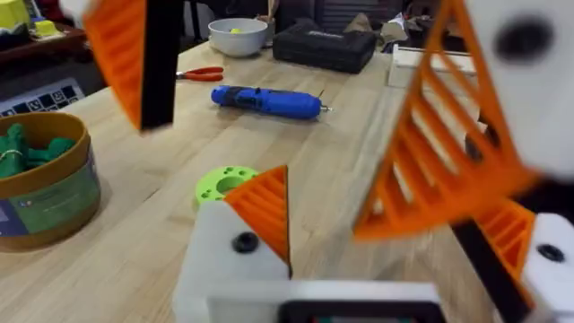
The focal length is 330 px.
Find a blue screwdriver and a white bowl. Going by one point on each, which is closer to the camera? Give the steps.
Blue screwdriver: pixel (265, 100), depth: about 57.9 cm
White bowl: pixel (238, 37), depth: about 78.5 cm
Comparison: 57.9 < 78.5
Closer to the camera: blue screwdriver
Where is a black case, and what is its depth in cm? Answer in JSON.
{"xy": [322, 46], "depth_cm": 77.0}
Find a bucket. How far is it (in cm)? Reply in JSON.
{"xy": [54, 194], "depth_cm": 32.4}
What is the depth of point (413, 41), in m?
1.352
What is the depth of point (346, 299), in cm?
8.4
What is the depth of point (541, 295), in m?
0.123
